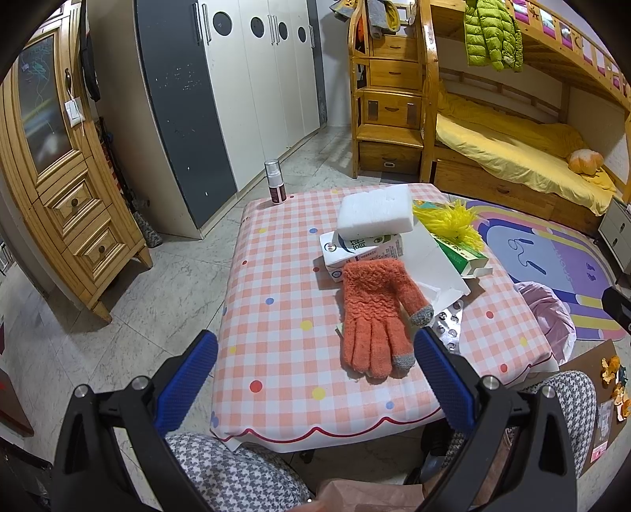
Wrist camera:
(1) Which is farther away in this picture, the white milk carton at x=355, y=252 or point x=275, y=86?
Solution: Of the white milk carton at x=355, y=252 and point x=275, y=86, the one with the larger depth is point x=275, y=86.
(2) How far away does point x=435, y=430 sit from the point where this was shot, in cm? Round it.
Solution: The z-distance from the camera to point x=435, y=430 is 45 cm.
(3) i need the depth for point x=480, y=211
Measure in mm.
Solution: The range from the camera to point x=480, y=211 is 1137 mm.
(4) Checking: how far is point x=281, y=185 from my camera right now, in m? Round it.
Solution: Seen from the camera, point x=281, y=185 lies at a depth of 0.49 m.
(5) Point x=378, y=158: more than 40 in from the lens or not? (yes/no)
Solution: Yes.
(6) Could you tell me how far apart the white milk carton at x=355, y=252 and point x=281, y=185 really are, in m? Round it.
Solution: The white milk carton at x=355, y=252 and point x=281, y=185 are 0.26 m apart.
